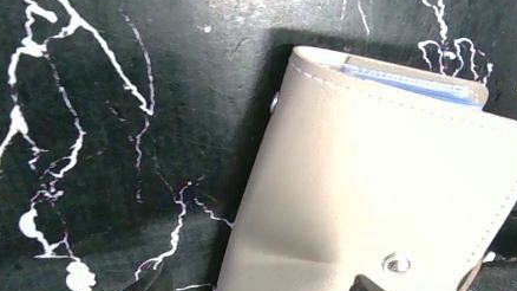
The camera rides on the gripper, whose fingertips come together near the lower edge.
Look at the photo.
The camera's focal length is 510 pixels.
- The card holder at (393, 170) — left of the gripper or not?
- no
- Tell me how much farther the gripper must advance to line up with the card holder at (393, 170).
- ~1.9 centimetres
